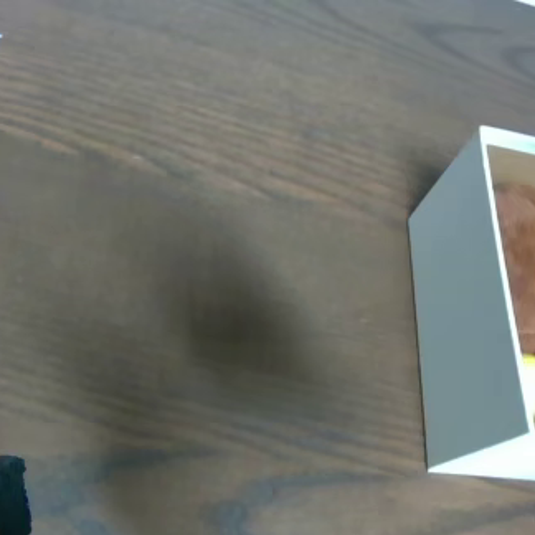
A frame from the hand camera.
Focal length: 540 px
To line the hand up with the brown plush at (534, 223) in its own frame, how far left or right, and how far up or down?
To center the brown plush at (534, 223) on the tool axis, the gripper moves 0.149m to the right and 0.026m down.
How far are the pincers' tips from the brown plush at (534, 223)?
The fingertips are 0.274m from the brown plush at (534, 223).
